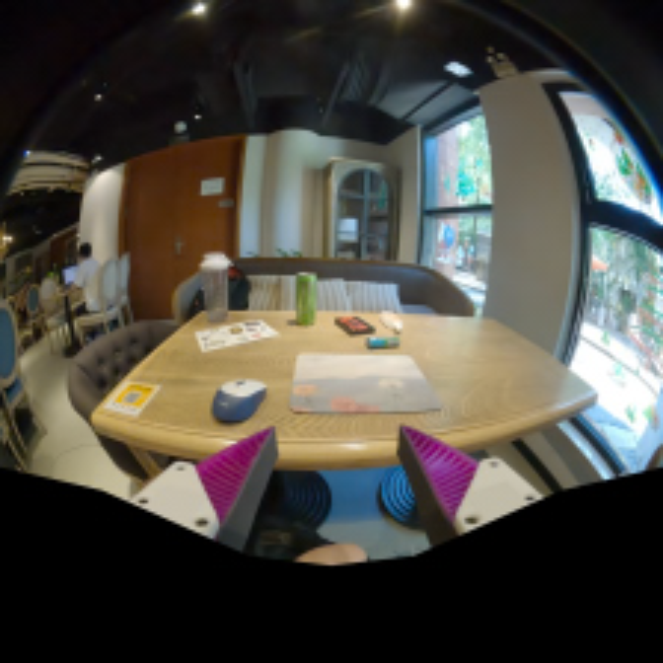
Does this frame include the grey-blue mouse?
yes
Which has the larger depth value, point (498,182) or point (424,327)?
point (498,182)
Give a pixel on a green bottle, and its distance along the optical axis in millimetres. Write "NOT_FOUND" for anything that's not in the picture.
(303,297), 744 mm
